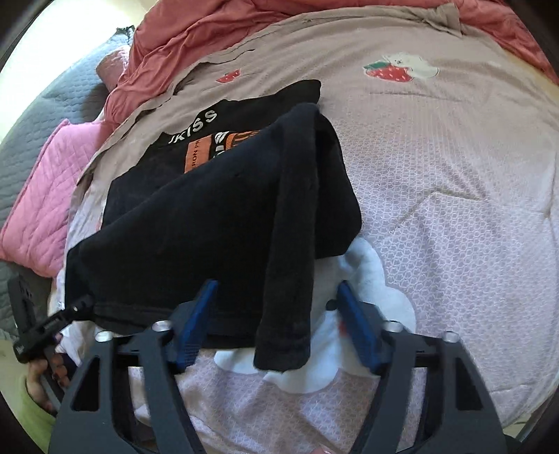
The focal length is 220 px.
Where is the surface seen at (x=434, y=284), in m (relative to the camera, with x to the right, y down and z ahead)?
(0.091, 0.032, 0.096)

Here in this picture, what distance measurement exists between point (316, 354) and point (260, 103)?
26.4 centimetres

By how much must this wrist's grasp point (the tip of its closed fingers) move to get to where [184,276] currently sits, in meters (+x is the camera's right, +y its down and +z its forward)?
(-0.063, -0.006, 0.001)

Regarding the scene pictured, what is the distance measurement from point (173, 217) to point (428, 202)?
16.5 centimetres

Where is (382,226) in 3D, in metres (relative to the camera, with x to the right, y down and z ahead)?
(0.066, -0.002, 0.124)

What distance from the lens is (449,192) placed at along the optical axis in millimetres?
112

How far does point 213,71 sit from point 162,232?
0.462 m

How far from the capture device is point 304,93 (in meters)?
0.191

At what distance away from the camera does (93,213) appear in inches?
15.36

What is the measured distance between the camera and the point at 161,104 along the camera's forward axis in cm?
45.8

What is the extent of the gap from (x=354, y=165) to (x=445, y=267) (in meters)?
0.100

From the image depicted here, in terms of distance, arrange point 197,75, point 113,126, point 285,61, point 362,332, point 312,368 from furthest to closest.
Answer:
point 113,126 → point 197,75 → point 285,61 → point 312,368 → point 362,332

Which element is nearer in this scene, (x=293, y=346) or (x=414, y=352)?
(x=414, y=352)

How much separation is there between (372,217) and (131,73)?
962mm

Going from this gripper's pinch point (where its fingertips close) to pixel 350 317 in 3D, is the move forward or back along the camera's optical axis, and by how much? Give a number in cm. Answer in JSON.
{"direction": "back", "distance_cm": 3.8}

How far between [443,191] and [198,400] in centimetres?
23.7

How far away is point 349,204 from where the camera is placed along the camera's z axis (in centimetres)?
10.9

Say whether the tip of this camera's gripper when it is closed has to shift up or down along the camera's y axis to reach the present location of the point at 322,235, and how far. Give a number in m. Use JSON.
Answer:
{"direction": "up", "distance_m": 0.033}

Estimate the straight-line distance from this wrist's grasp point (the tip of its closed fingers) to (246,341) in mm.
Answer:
41

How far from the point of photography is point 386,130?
0.153 m

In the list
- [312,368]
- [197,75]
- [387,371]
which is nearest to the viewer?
[387,371]

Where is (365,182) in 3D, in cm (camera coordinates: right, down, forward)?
(6.4, -3.4, 14.2)

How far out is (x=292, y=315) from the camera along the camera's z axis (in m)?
0.091

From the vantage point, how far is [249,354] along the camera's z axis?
12.1 centimetres

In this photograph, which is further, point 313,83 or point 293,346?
point 313,83

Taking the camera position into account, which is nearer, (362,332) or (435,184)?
(362,332)

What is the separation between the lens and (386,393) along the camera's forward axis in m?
0.043
